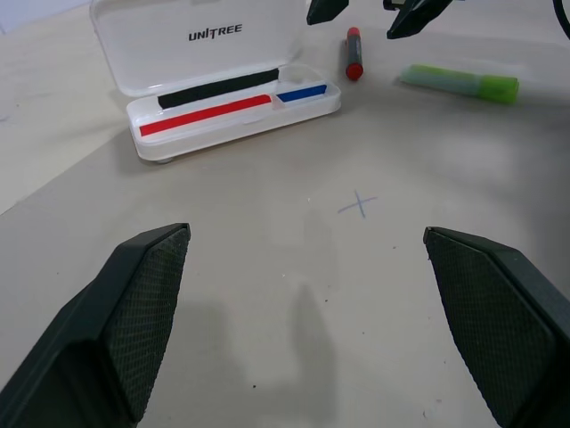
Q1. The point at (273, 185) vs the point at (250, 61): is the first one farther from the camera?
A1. No

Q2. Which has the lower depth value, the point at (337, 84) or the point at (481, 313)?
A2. The point at (481, 313)

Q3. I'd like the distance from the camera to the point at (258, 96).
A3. 0.329 metres

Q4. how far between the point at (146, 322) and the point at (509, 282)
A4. 0.072 metres

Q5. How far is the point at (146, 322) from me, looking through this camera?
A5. 0.071 metres

